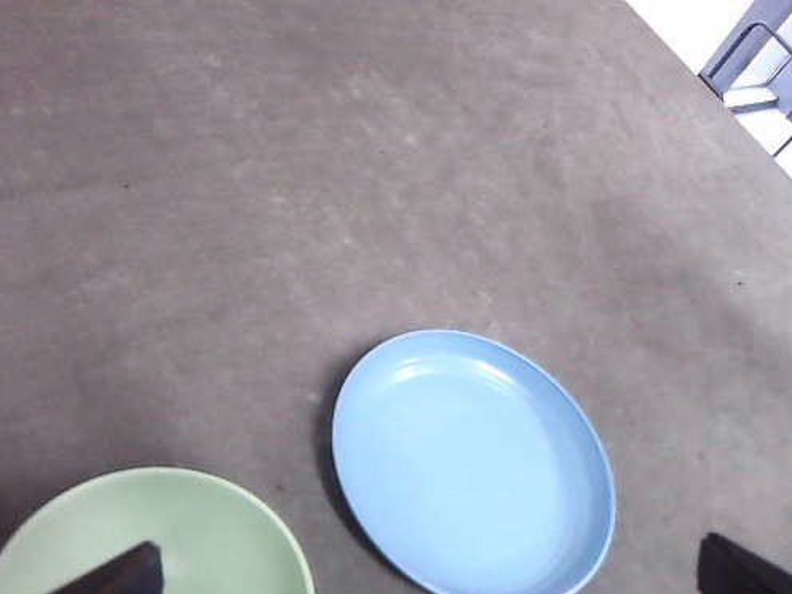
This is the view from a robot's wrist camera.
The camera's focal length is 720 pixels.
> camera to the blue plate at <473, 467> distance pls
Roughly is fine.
About 0.49 metres from the camera.
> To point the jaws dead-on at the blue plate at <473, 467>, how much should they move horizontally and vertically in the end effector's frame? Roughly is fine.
Move the gripper 0.03 metres right and 0.15 metres down.
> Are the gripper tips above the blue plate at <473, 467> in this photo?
No.
